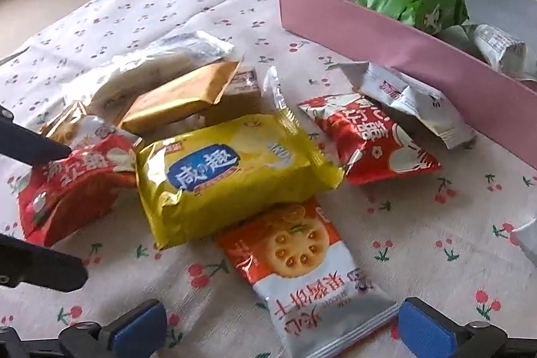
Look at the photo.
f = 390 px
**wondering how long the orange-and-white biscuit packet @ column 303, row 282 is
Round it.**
0.07m

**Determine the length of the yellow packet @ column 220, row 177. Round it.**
0.09m

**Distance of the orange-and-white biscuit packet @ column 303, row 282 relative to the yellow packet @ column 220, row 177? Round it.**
0.06m

